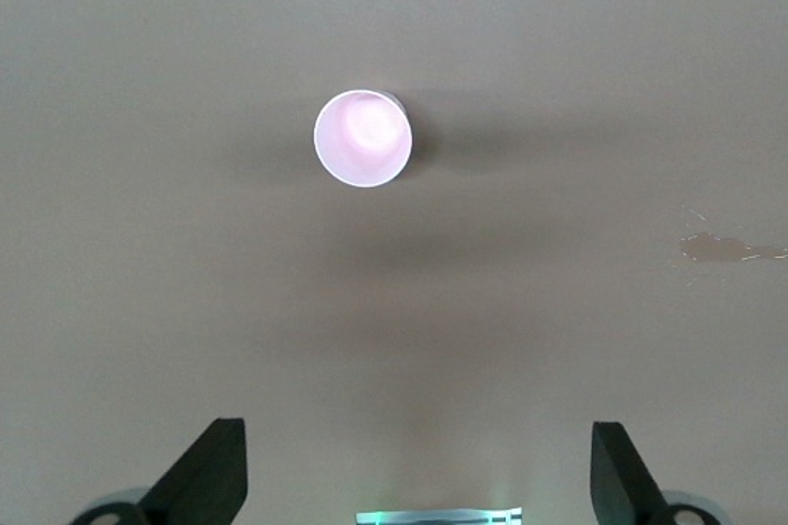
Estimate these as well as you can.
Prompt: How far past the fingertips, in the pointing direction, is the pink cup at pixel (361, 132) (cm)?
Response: approximately 37.4 cm

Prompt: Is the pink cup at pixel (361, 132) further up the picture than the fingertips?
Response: yes

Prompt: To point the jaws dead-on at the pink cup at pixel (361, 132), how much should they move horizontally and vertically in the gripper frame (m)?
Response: 0.078 m to the left, 0.103 m up

